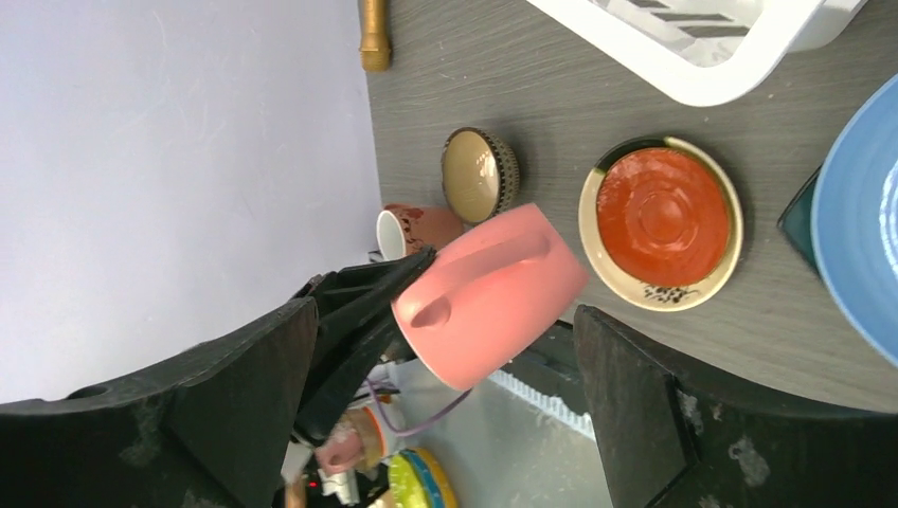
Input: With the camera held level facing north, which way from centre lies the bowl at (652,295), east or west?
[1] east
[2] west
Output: [1]
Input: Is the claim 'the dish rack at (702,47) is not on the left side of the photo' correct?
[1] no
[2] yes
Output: [2]
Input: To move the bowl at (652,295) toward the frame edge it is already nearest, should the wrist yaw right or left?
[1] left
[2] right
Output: [1]
